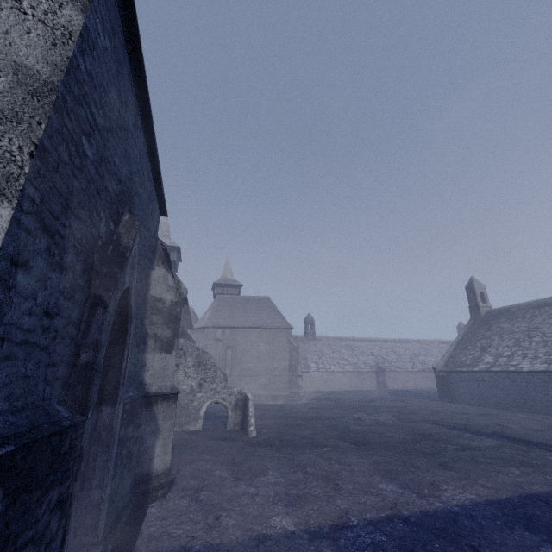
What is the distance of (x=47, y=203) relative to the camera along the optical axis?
8.13ft

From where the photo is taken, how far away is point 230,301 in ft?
117

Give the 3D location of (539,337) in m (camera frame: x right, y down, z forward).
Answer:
(20.99, 4.91, 21.98)

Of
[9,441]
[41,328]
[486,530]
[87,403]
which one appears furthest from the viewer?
[486,530]

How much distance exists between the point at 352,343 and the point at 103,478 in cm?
5143

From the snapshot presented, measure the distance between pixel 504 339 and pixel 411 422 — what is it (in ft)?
50.0

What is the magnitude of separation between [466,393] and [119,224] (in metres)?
30.7

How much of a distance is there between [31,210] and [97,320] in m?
1.64

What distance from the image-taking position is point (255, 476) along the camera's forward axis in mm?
7977

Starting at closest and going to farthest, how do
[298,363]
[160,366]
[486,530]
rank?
1. [486,530]
2. [160,366]
3. [298,363]

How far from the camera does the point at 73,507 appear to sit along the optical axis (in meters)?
3.00

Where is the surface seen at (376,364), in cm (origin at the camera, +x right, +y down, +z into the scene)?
(1715, 1508, 4709)

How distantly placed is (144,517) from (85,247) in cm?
586

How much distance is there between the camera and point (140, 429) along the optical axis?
6453mm

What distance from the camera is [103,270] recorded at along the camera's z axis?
3.91 m

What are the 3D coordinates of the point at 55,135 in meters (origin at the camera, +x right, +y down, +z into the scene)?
(-2.01, -1.28, 2.52)

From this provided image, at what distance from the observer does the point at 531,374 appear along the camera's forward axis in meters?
20.2

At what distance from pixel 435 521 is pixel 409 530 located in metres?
0.74

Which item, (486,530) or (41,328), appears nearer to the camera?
(41,328)

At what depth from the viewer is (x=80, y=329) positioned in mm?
3389

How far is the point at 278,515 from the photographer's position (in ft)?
19.1

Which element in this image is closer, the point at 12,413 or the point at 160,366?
the point at 12,413
